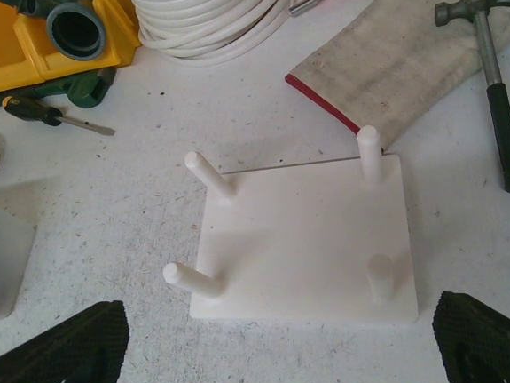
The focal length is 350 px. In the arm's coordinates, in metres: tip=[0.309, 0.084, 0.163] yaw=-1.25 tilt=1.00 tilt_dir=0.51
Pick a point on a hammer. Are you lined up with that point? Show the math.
Hammer: at (473, 7)
Where the gripper would land if it went straight down: (341, 354)
Error right in the picture ≈ 0.130 m
Error up in the picture ≈ 0.243 m
Picture right, in the arm's axes = (cos(yaw), sin(yaw)) = (cos(-1.25), sin(-1.25)) = (0.315, -0.949)
Picture up, in the arm's axes = (-sin(yaw), cos(yaw)) = (0.949, 0.315)
Move = error right * picture right + error up * picture up = 0.130 * (0.315, -0.949) + 0.243 * (0.949, 0.315) = (0.272, -0.047) m
New position = tip + move = (0.309, 0.084) + (0.272, -0.047) = (0.581, 0.037) m
Length of the move = sqrt(0.272^2 + (-0.047)^2) = 0.276 m
Lined up (within 0.02 m)? 0.276 >= 0.02, so no
